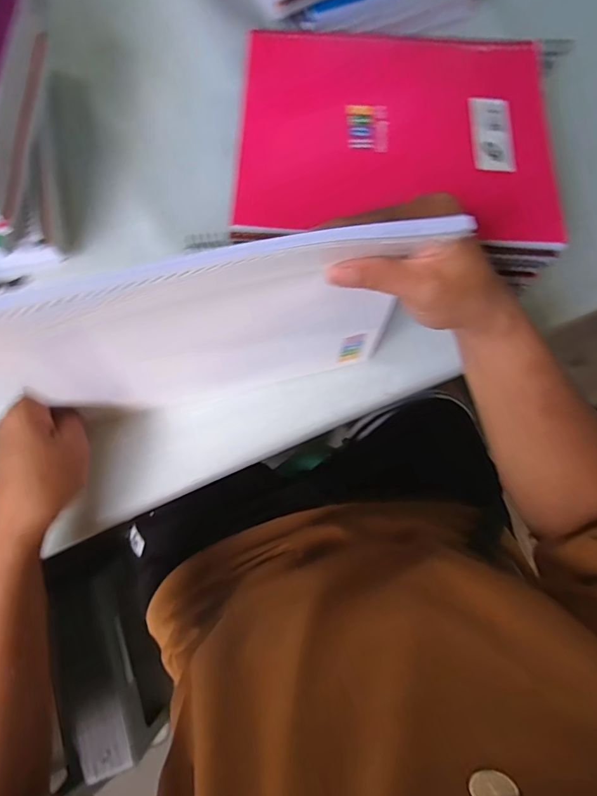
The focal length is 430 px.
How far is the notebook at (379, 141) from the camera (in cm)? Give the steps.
Endpoints: (239, 137), (553, 152)
True size: about 25.6 cm
Size in the image = sqrt((553 - 239)^2 + (152 - 137)^2) = 314 px
Distance = focal length * true size / size in the image = 430 * 25.6 / 314 = 35.1 cm
